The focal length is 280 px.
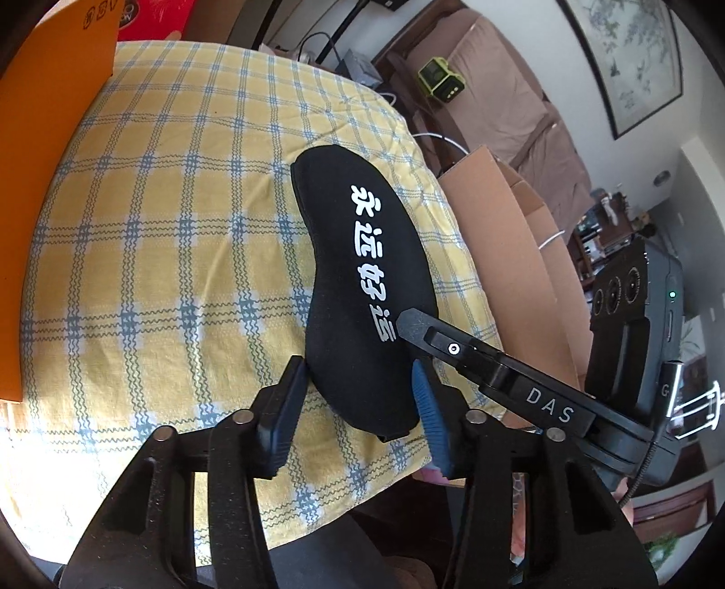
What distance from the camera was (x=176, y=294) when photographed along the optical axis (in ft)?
0.346

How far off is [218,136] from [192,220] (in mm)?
72

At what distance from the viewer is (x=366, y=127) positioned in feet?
0.846

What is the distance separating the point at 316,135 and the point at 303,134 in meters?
0.012

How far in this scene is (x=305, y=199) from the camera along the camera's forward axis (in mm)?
147

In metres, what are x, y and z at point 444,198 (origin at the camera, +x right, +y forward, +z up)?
(0.089, 0.277, 0.100)

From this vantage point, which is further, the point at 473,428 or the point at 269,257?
the point at 269,257

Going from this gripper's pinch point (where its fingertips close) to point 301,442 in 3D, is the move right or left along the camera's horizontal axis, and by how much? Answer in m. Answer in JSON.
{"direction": "left", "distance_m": 0.026}

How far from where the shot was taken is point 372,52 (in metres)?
0.732

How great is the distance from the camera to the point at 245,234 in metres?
0.137

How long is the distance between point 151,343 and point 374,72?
0.925 m

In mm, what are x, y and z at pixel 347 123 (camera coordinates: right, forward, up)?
(-12, 241, 167)

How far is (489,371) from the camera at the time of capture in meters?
0.106

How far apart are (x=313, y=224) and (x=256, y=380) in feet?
0.277

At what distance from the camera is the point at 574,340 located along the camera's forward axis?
1.246 feet

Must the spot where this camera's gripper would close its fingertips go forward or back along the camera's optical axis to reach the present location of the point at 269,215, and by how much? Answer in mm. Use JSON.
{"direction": "forward", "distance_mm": 20}

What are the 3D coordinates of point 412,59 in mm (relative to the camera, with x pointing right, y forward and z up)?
(175, 691, 786)

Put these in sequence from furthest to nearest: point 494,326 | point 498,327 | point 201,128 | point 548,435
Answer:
point 498,327 > point 494,326 > point 201,128 > point 548,435

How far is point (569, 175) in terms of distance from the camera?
1144 millimetres

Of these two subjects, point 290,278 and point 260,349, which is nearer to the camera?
point 260,349

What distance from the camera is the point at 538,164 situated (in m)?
1.033

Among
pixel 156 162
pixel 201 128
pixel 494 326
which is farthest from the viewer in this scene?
pixel 494 326

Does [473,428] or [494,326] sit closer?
[473,428]

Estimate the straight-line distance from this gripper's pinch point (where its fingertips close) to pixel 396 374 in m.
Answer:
0.023

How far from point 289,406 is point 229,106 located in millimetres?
211

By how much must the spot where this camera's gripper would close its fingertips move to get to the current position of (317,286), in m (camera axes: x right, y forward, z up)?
(-0.021, 0.007, 0.037)

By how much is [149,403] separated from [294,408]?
62 millimetres
